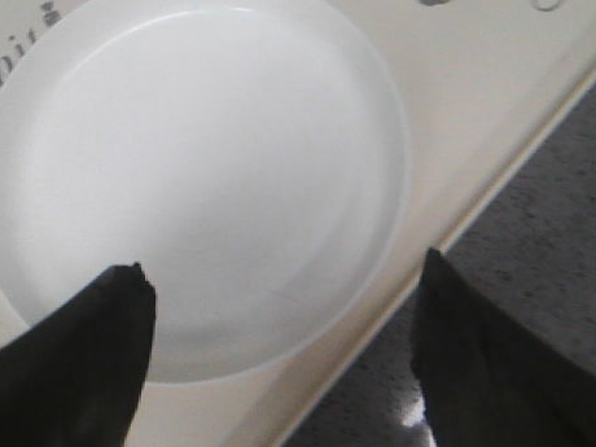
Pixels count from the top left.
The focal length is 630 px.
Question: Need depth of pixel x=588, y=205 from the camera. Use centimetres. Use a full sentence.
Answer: In this image, the depth of pixel x=588, y=205 is roughly 28.0 cm.

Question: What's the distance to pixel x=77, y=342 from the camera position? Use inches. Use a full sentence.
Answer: The estimated depth of pixel x=77, y=342 from the camera is 3.5 in.

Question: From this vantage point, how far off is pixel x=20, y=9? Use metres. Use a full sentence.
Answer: From the lens, pixel x=20, y=9 is about 0.305 m away.

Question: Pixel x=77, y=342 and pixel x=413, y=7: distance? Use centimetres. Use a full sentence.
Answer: The vector from pixel x=77, y=342 to pixel x=413, y=7 has a length of 25.9 cm.

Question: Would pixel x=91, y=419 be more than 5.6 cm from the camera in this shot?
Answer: Yes

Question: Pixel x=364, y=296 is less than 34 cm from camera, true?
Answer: Yes

